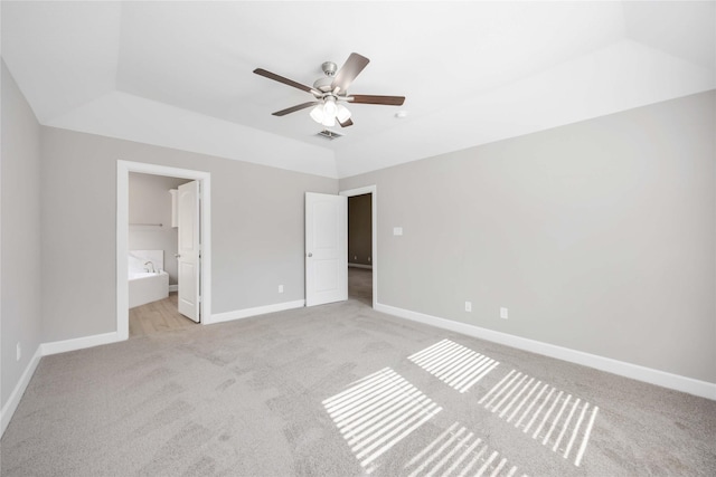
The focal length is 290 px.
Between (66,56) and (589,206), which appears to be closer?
(66,56)

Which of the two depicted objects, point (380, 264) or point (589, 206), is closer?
point (589, 206)

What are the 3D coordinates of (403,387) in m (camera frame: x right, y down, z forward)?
(0.37, 1.22, 2.36)

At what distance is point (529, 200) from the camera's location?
10.2 ft

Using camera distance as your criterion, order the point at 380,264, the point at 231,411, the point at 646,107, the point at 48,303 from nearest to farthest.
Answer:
the point at 231,411
the point at 646,107
the point at 48,303
the point at 380,264

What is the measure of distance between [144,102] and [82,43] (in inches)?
42.0

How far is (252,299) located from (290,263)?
84cm

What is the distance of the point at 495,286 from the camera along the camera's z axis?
338 cm

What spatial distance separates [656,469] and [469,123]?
3.12 meters

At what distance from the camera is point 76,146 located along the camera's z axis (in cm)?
308

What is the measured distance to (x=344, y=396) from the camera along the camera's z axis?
2225 mm

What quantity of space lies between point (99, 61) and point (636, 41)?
4.11m

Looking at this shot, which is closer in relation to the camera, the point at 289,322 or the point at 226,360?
the point at 226,360

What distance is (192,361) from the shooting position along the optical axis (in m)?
2.81

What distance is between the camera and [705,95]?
218 centimetres

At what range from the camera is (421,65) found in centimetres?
247

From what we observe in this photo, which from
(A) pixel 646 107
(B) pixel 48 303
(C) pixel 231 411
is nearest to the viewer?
(C) pixel 231 411

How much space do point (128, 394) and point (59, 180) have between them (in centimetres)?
239

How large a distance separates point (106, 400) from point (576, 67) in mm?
4545

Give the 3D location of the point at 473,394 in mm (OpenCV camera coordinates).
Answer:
(902, 1221, 2240)

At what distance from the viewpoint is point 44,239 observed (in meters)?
2.92

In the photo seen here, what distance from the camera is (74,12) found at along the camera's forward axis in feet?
5.85

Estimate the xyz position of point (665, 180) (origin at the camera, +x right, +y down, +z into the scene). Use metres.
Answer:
(2.51, -0.48, 2.35)
